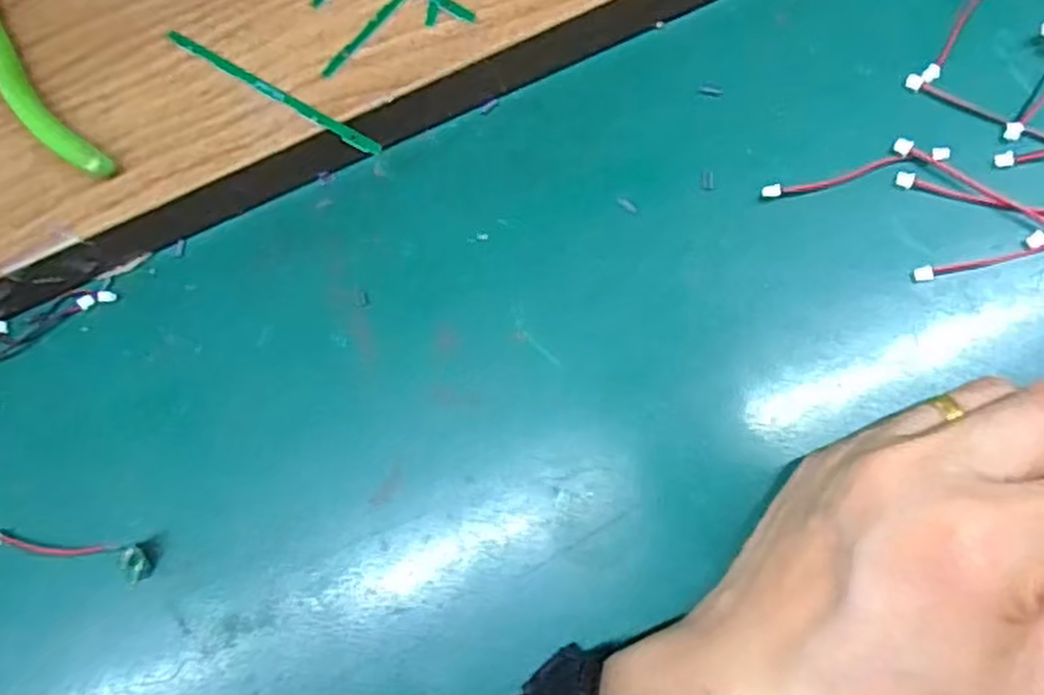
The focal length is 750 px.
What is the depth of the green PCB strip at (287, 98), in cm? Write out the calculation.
Edges: (171, 33), (379, 153)
Real size ≈ 7.8 cm
Apparent size = √((379 - 171)² + (153 - 33)²) = 240 px
Distance from the camera = focal length × real size / apparent size = 750 × 7.8 / 240 = 24.4 cm
